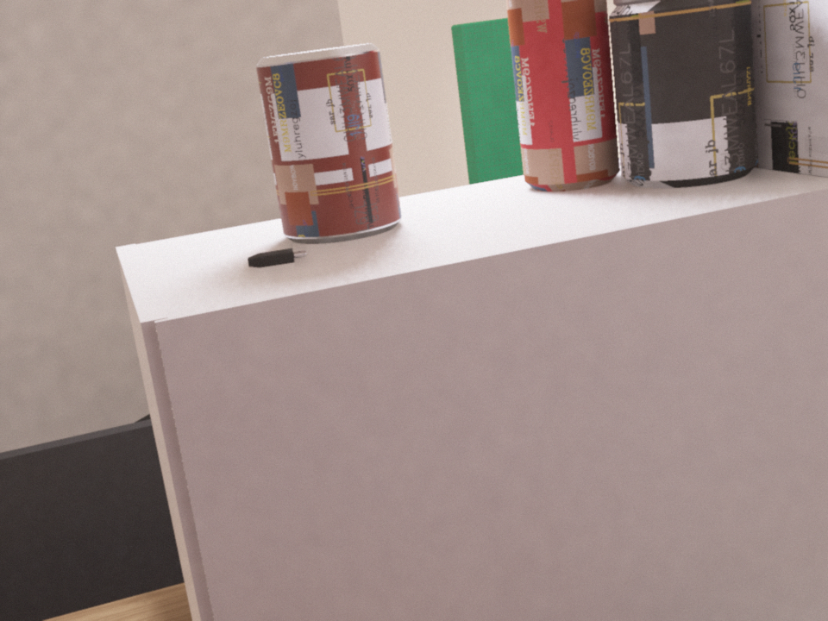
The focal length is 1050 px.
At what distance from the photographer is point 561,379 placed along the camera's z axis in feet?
1.831

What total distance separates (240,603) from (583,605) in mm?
196

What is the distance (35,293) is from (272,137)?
341.9 centimetres

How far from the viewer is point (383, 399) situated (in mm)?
528

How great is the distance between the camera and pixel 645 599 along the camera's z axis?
1.987ft

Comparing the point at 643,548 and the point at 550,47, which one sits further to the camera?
the point at 550,47

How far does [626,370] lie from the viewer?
57.0 centimetres

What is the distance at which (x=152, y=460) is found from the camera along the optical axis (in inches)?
40.59

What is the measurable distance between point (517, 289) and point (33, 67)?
3.638 m

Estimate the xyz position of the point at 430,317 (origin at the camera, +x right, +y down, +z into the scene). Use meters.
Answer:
(0.008, 0.004, 0.527)

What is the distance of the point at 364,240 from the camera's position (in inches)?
24.21

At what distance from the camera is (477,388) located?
544 mm

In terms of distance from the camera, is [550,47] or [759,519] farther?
[550,47]

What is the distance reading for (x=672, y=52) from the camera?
2.038 feet

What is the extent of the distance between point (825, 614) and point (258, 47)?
470.8cm

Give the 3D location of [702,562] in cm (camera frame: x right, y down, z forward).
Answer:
(16.9, 14.7, 61.3)

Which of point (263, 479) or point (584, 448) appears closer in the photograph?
point (263, 479)
